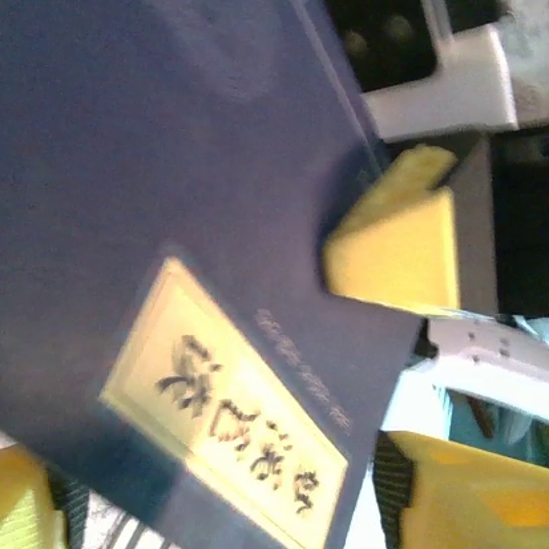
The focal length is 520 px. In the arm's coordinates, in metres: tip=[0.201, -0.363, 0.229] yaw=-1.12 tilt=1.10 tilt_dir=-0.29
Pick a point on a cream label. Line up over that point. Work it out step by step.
Cream label: pixel (231, 432)
Spot straight below the gripper: (188, 453)
Gap right in the image ≈ 0.014 m
Gap up in the image ≈ 0.003 m
Image right, in the arm's axes = (cos(yaw), sin(yaw)) = (cos(-1.12), sin(-1.12)) = (0.436, -0.900)
Image up, in the arm's axes = (-sin(yaw), cos(yaw)) = (0.900, 0.436)
Move = gap right × image right + gap up × image up = 0.014 × (0.436, -0.900) + 0.003 × (0.900, 0.436) = (0.009, -0.011) m
Target = tip + move = (0.201, -0.363) + (0.009, -0.011) = (0.210, -0.374) m
Length of the move = √(0.009² + (-0.011)²) = 0.014 m
Lined up to begin with (within 0.02 m)? 0.014 < 0.02, so yes
